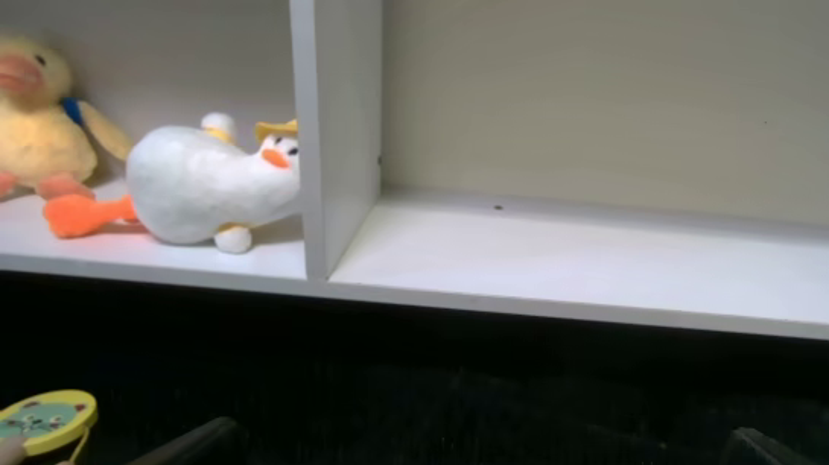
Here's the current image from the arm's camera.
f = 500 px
If the gripper must move toward the white plush duck near 210,190, should it shift left or right in the camera image?
left
When the gripper slides sideways to push the yellow plush duck near 49,160, which side of the gripper leads, left or right, from the camera's view?
left
In the camera view, is neither 'the gripper is right of the white plush duck near 210,190' nor 'the white plush duck near 210,190 is left of the gripper' false?
yes
If this image were spun half a turn, would the gripper appear left of the yellow plush duck near 49,160?
yes
